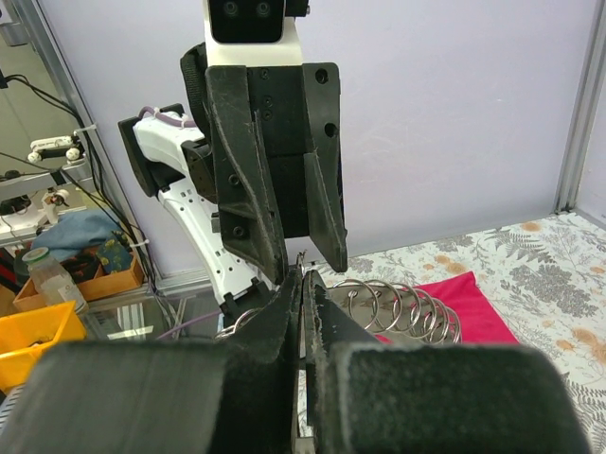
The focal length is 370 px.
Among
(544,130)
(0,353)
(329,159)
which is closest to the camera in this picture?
(329,159)

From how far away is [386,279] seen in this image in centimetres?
76.2

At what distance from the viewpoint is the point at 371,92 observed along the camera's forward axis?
744 mm

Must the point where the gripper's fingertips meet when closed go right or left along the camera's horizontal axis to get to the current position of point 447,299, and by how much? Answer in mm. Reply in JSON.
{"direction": "right", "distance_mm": 254}

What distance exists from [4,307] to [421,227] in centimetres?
223.4

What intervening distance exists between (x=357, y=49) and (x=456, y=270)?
1.566 ft

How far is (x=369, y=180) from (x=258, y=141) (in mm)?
673

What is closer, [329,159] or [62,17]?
[329,159]

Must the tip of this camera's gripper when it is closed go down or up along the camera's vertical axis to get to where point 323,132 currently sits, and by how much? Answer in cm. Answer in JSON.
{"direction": "up", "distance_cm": 7.1}

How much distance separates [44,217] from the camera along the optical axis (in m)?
1.232

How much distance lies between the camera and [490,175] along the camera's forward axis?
0.871 meters

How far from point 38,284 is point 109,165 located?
287mm

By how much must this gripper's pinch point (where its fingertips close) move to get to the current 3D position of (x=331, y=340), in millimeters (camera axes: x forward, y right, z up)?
(-71, 6, -5)

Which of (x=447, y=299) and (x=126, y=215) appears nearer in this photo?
(x=447, y=299)

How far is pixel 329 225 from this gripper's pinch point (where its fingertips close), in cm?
3.1

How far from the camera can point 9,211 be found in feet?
3.914

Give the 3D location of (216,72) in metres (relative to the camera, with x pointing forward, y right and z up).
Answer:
(0.190, -0.046, 0.082)

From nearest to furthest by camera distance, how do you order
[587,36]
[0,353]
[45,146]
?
[0,353]
[587,36]
[45,146]

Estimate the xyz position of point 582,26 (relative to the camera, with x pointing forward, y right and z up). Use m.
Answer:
(0.730, 0.549, 0.408)

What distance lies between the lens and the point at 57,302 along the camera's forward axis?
75.8 centimetres

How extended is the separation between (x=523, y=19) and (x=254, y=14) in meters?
0.742

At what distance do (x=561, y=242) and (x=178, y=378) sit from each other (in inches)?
36.42

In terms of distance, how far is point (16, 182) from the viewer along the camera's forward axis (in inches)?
27.33

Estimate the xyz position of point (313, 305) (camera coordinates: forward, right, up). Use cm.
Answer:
(10.4, 0.2, -2.1)

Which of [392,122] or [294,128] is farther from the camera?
[392,122]

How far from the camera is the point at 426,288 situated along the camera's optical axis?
0.715 metres

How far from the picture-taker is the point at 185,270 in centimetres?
89.1
